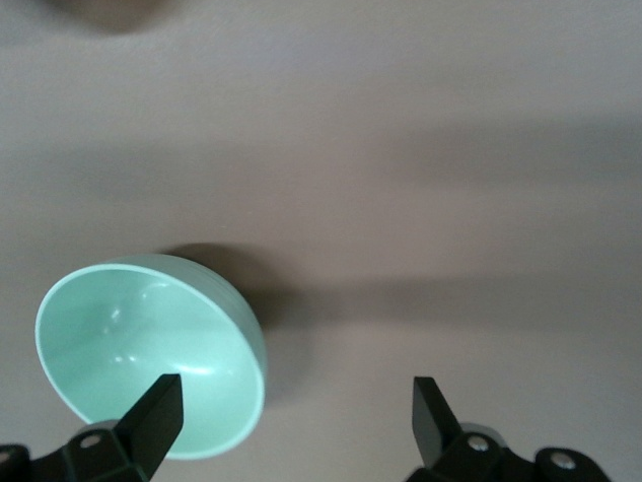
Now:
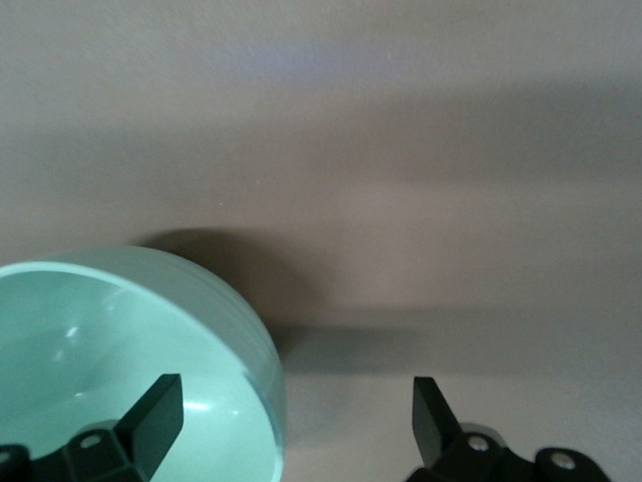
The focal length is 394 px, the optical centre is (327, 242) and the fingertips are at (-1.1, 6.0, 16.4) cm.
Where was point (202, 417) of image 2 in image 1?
[206, 379]
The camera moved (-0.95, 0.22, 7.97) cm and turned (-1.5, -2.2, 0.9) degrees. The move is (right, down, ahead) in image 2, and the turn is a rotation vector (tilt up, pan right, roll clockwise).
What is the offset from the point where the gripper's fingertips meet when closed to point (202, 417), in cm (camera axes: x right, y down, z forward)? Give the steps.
In image 1: (206, 379)
Lens distortion: small
Without the rotation = (206, 379) rotated by (1.5, 2.2, -0.9) degrees = (225, 368)
Shift in y = 368 − 417 = -49 px
Pixels from centre = 368 − 242 = 126 px
Depth = (focal length × move down − pixels from centre × move ahead) / shift = (394 × 0.22 − 126 × 7.97) / (-49) = (86.68 − 1004.22) / (-49) = -917.54 / (-49) = 18.7 cm
Right of the camera = (x − centre x) × depth / focal length = (202 − 327) × 18.7 / 394 = -5.9 cm
Down from the camera = (y − centre y) × depth / focal length = (417 − 242) × 18.7 / 394 = 8.3 cm
Offset = (right, down, depth) − fingertips = (-5.9, 8.3, 18.7) − (-1.1, 6.0, 16.4) = (-4.8, 2.3, 2.3) cm
Would closing now pinch that exact spot? no
